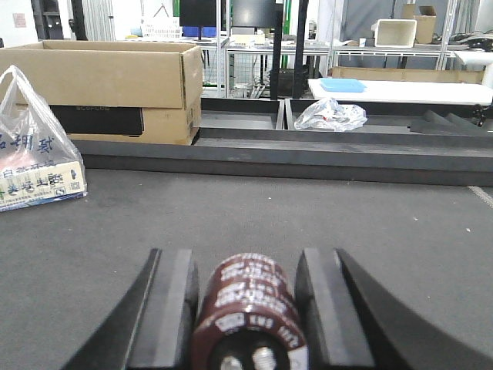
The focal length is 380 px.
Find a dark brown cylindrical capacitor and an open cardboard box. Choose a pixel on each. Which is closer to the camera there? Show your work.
Dark brown cylindrical capacitor: pixel (250, 308), depth ≈ 9.0 cm
Open cardboard box: pixel (108, 85), depth ≈ 89.1 cm
Comparison: 9.0 < 89.1
Closer: dark brown cylindrical capacitor
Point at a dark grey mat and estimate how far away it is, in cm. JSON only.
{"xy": [347, 216], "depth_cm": 76.8}
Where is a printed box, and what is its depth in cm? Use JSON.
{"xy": [35, 166], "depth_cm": 77.3}
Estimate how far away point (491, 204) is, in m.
0.812
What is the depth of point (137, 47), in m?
1.046
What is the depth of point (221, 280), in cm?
10.7
